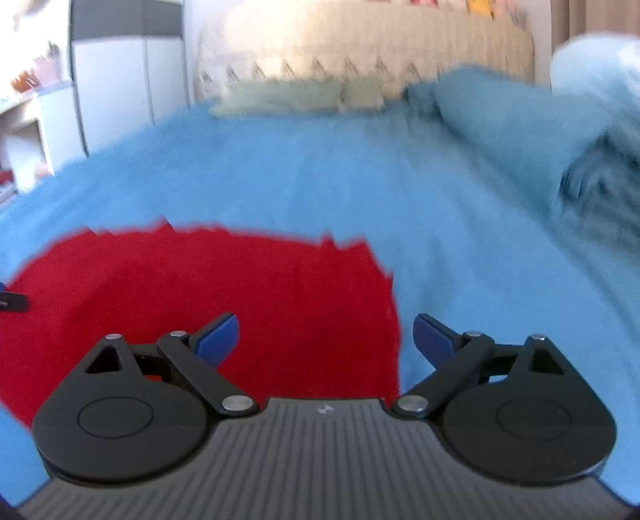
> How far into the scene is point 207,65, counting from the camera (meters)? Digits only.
1.300
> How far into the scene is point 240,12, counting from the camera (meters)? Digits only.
1.148
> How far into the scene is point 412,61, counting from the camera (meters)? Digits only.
1.130
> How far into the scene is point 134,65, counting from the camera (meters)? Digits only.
0.999
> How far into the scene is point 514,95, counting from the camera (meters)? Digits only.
0.372
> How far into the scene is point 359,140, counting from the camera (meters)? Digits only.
0.555
